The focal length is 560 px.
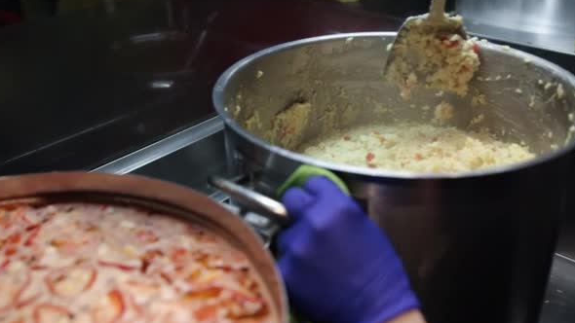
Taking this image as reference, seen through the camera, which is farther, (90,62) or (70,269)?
(90,62)

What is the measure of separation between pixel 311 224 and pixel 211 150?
2.14 feet

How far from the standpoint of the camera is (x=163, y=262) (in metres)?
0.53

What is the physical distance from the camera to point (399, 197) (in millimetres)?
635

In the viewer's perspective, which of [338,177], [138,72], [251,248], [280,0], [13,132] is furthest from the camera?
[280,0]

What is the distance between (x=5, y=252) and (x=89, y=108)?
506 mm

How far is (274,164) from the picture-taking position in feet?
2.24

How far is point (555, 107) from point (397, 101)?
1.08 ft

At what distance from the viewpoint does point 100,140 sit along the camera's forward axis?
104 centimetres

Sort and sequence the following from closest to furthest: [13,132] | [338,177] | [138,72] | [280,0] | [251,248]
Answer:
[251,248], [338,177], [13,132], [138,72], [280,0]

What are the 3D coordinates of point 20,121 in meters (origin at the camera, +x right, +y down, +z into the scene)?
(-0.43, -0.07, 0.91)

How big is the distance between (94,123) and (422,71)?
24.3 inches

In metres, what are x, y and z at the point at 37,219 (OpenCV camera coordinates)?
(-0.25, 0.06, 0.57)

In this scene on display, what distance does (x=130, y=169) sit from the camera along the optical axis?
1039 mm

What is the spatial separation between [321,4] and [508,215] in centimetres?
82

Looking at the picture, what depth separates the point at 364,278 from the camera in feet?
1.85

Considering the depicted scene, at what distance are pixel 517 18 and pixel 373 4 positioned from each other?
406 mm

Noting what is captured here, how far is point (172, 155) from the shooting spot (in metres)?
1.10

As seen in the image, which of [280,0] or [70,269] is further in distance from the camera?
[280,0]

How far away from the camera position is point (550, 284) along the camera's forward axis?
1102mm

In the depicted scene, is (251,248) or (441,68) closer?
(251,248)

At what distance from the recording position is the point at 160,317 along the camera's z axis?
18.7 inches

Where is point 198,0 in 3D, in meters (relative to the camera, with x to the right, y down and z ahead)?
(-0.18, -0.33, 1.16)
